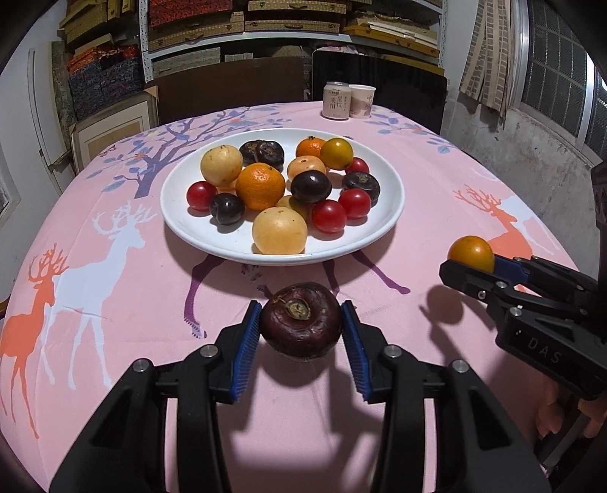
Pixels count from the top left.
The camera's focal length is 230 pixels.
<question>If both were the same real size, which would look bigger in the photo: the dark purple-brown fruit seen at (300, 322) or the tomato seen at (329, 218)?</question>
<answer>the dark purple-brown fruit</answer>
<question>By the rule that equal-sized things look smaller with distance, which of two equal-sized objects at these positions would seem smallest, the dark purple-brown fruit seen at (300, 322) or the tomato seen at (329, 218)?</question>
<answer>the tomato</answer>
